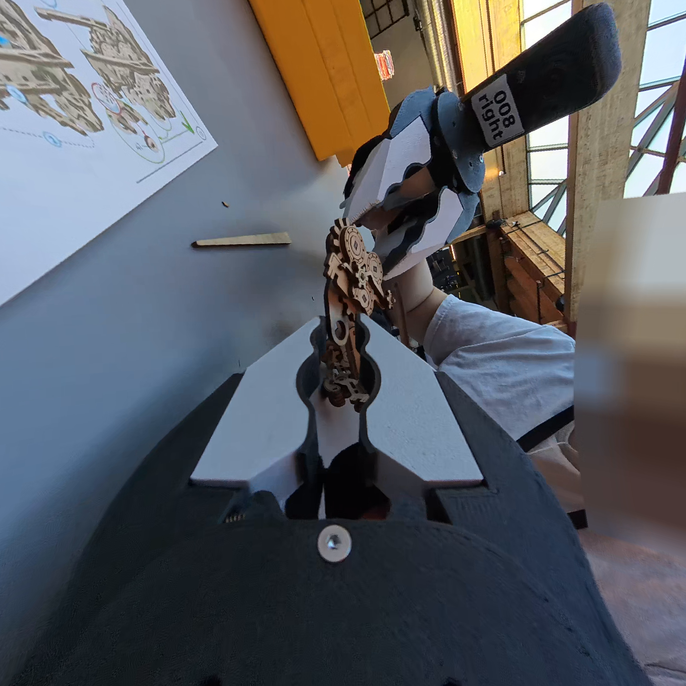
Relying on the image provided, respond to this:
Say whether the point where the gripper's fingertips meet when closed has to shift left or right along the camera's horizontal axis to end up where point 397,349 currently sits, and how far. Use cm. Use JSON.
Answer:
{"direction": "right", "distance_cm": 2.1}

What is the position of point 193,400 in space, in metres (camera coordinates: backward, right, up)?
(-0.106, -0.055, -0.021)

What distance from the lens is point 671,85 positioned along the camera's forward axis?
3.897m

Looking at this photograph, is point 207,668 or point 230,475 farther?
point 230,475

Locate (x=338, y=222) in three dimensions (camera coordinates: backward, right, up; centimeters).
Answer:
(-14.4, -0.2, 6.0)

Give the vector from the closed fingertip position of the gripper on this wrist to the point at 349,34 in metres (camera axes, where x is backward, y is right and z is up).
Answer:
(-0.143, 0.008, 0.303)

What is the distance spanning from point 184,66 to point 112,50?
5.6 centimetres

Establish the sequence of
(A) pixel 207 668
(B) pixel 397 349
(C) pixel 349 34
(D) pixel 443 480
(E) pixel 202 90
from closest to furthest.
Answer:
1. (A) pixel 207 668
2. (D) pixel 443 480
3. (B) pixel 397 349
4. (E) pixel 202 90
5. (C) pixel 349 34

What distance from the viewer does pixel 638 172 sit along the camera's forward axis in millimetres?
4547

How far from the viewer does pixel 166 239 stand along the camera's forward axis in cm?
11.6

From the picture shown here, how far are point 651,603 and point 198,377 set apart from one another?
15.53 inches

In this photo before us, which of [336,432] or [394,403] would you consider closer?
[394,403]

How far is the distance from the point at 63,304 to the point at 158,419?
4.1 centimetres

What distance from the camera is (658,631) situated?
230 mm

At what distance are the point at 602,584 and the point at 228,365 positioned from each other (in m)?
0.372

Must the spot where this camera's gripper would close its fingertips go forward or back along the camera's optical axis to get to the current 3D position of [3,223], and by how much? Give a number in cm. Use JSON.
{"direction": "back", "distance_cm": 8.4}

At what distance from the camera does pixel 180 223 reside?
0.410 ft

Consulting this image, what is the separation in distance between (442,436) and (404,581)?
0.035 m

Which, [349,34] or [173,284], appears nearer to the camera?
[173,284]

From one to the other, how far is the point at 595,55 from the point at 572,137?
518.5cm

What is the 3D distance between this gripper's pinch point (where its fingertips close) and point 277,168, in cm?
17.2

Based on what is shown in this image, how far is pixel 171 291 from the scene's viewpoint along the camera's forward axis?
111mm

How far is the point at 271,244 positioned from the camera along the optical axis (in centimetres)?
19.4

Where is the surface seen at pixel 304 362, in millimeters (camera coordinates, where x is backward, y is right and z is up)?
(-99, -13, -7)

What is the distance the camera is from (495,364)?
399 millimetres

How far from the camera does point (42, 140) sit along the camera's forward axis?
0.268 ft

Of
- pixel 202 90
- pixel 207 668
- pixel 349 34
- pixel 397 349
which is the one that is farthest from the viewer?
pixel 349 34
